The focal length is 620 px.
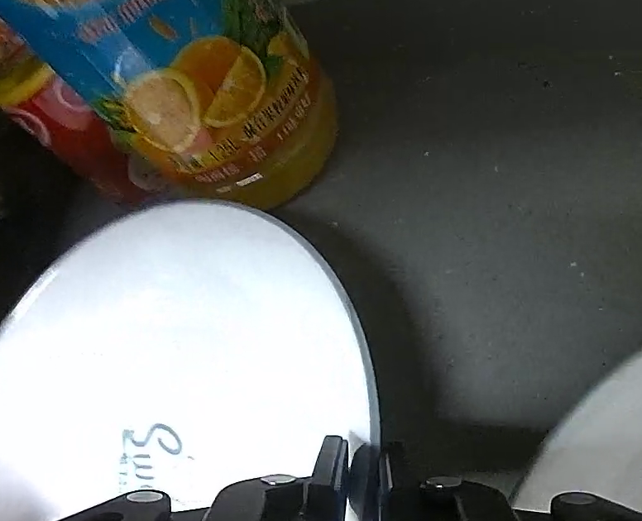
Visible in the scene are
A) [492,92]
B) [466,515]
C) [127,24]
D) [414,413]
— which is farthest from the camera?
[492,92]

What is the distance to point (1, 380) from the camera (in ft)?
0.71

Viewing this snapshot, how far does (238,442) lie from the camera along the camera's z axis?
7.37 inches

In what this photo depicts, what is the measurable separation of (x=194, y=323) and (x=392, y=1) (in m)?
0.15

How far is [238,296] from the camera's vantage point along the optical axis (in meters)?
0.19

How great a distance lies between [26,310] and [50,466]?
0.197 ft

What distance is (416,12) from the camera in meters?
0.23

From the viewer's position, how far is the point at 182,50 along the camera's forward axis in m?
0.18

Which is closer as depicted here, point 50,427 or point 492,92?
point 50,427

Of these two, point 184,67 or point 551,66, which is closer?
point 184,67

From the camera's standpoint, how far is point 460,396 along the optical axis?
186 millimetres

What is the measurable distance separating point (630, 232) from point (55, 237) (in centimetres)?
27.7

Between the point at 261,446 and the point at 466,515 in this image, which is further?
the point at 261,446

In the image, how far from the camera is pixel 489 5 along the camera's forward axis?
0.732ft

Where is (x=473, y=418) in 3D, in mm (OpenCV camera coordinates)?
(47, 48, 181)

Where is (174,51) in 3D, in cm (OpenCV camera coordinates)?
(-4.6, -6.5, 17.9)

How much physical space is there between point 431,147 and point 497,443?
117mm

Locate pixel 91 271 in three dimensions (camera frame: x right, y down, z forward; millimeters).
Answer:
(-84, 3, 214)

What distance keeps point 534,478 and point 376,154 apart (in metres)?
0.15

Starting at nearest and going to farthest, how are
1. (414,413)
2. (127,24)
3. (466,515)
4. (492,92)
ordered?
(466,515)
(127,24)
(414,413)
(492,92)

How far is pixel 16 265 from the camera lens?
0.28 metres

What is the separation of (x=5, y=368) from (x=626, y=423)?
21.9cm

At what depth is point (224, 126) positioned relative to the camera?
0.682 feet
